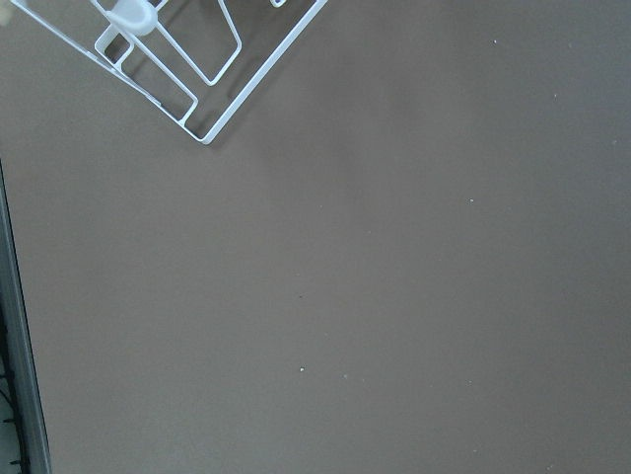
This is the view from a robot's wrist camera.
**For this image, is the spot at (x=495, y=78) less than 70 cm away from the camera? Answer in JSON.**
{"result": true}

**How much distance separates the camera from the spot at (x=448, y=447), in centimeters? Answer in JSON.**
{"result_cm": 38.6}

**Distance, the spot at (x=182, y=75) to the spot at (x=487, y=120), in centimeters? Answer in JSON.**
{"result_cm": 26.5}

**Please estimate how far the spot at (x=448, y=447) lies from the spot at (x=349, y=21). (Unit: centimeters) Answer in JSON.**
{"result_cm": 37.1}

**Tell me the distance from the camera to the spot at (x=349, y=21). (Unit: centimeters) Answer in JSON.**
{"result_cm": 39.1}

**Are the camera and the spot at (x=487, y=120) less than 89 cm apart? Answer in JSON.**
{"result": true}

